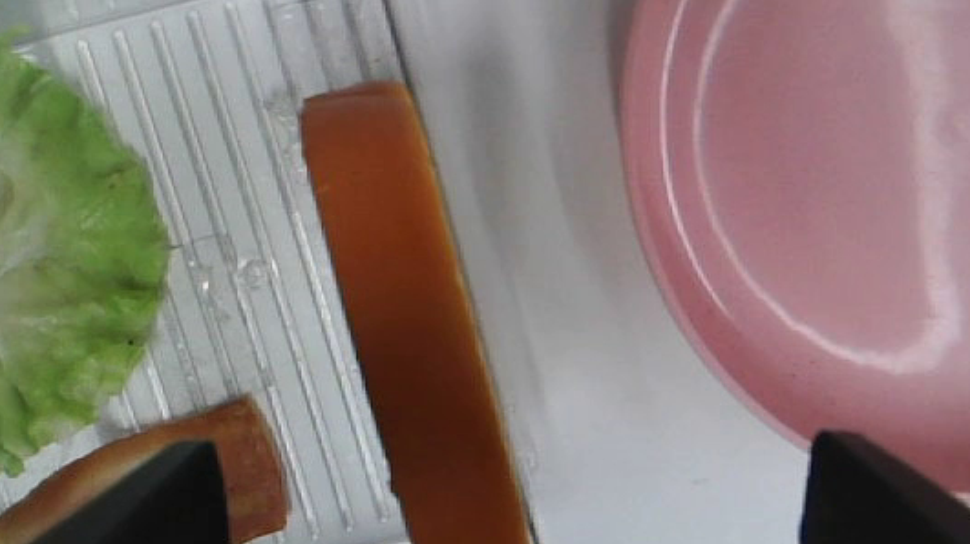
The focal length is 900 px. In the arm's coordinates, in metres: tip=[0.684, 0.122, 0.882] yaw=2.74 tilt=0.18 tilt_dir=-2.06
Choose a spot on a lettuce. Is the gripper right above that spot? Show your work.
Lettuce: at (50, 249)
Spot straight below the gripper: (506, 441)
Offset right in the image ≈ -0.124 m
Offset up in the image ≈ 0.008 m
Image right, in the arm's axes = (cos(yaw), sin(yaw)) = (cos(2.74), sin(2.74)) = (-0.920, 0.391)
Image up, in the arm's axes = (-sin(yaw), cos(yaw)) = (-0.391, -0.920)
Move = offset right × image right + offset up × image up = -0.124 × (-0.920, 0.391) + 0.008 × (-0.391, -0.920) = (0.111, -0.056) m
Goal = tip + move = (0.684, 0.122) + (0.111, -0.056) = (0.795, 0.066) m
Distance to move = √(0.111² + (-0.056)²) = 0.124 m
Lined up (within 0.02 m)? 0.124 ≥ 0.02, so no
